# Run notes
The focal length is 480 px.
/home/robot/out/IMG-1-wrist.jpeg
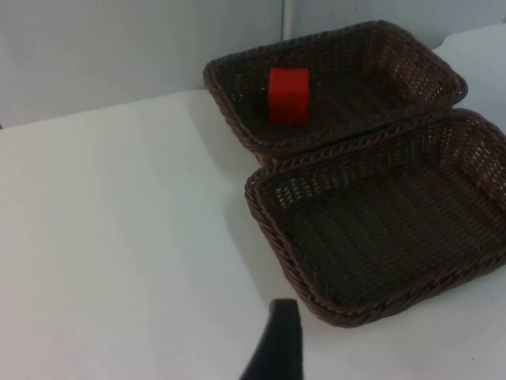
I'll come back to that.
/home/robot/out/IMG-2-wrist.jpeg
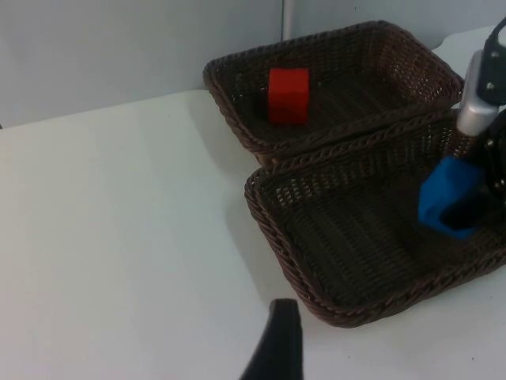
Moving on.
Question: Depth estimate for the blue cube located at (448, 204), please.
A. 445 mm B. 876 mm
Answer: A

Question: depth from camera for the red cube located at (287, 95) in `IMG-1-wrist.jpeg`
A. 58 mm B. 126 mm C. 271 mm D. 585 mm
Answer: D

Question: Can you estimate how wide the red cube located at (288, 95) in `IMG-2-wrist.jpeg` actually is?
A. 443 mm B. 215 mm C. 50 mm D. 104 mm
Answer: C

